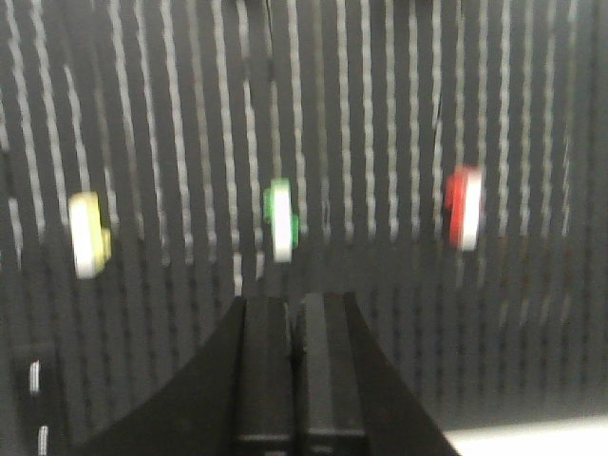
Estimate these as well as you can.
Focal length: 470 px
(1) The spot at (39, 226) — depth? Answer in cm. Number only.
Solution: 31.8
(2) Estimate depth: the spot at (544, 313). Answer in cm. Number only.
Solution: 35.4
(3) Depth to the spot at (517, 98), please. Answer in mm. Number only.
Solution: 328
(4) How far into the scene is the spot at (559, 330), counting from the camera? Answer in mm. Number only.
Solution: 356
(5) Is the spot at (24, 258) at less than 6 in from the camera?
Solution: No
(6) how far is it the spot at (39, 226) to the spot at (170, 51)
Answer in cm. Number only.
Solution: 14.7
